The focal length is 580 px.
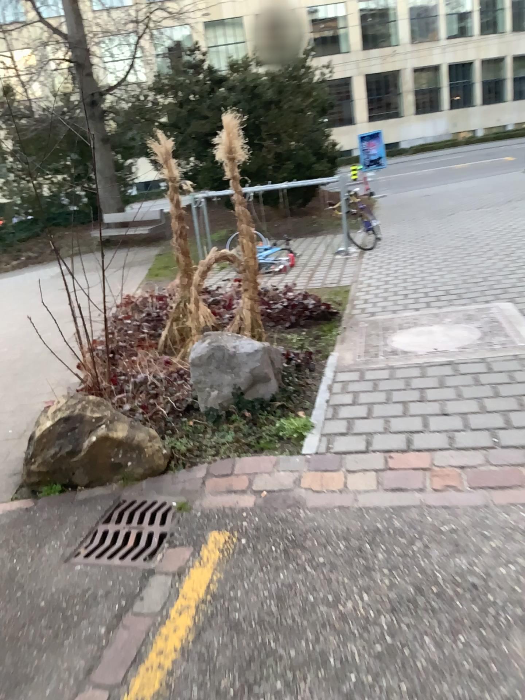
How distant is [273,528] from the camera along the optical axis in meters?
2.46

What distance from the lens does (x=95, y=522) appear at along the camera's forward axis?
269 centimetres

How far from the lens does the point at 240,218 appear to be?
4.23 meters

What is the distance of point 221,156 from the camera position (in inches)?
166

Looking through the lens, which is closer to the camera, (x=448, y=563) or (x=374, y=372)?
(x=448, y=563)

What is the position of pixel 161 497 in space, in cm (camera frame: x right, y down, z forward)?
(-48, 75, 283)

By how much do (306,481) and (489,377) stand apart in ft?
4.70

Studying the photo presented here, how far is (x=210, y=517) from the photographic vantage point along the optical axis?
2.62m

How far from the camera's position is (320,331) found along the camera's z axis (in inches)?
192

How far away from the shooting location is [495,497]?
7.98ft

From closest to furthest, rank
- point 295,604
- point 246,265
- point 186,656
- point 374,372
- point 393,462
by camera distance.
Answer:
point 186,656 < point 295,604 < point 393,462 < point 374,372 < point 246,265

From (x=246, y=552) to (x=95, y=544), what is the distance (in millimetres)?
684

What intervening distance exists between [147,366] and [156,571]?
198 cm

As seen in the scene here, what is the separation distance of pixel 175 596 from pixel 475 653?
1.05 meters

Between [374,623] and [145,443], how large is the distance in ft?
5.25

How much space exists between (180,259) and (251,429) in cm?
149

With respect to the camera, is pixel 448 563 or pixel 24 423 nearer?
pixel 448 563

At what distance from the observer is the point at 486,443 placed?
2.79m

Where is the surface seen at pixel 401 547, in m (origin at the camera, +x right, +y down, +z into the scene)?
(0.53, 0.78, 2.21)

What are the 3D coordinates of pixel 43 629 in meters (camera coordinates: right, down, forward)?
(-0.78, 1.02, 2.08)

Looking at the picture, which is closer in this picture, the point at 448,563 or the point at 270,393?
the point at 448,563

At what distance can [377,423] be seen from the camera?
10.3 ft

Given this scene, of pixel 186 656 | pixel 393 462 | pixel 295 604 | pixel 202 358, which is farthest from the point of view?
pixel 202 358
